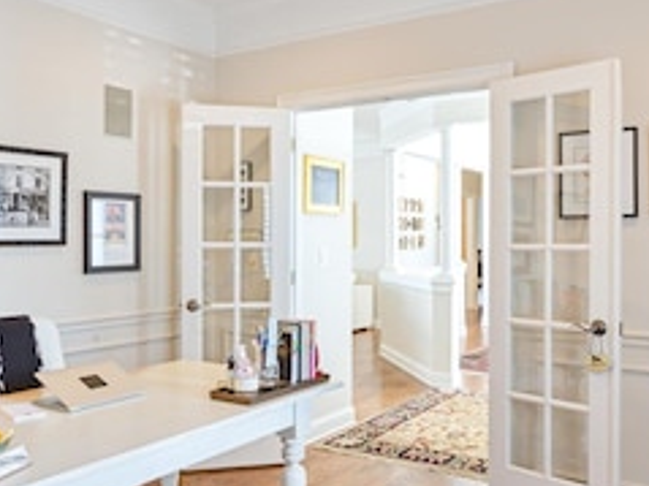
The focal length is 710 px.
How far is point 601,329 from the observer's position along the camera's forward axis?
9.31 ft

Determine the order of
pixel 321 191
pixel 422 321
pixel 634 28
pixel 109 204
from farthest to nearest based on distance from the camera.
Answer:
pixel 422 321 > pixel 321 191 > pixel 109 204 > pixel 634 28

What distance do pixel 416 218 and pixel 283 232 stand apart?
16.1ft

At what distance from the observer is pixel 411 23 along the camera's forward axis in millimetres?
3618

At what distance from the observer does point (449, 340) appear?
620 centimetres

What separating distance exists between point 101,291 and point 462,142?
200 inches

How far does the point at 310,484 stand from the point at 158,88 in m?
2.32

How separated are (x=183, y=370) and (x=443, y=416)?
111 inches

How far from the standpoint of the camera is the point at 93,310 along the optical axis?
12.0 feet

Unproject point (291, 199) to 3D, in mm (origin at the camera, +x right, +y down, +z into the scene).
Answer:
(-180, -243, 4027)

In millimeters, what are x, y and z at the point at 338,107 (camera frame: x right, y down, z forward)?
(79, -743, 3911)

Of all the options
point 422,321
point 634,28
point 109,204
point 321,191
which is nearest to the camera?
point 634,28

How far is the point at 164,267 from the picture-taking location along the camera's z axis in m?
4.05

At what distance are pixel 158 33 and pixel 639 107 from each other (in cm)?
253

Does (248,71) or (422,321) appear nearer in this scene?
(248,71)

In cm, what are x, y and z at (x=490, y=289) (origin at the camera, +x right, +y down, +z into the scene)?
(78, 22, 329)

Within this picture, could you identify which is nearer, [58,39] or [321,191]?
[58,39]

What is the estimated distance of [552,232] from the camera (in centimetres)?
309

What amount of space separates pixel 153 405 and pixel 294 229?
193 centimetres

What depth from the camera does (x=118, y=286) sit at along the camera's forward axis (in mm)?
3789

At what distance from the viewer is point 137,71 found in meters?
3.88

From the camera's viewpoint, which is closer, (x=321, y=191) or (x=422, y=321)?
(x=321, y=191)

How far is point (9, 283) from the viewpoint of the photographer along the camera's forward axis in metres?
3.27
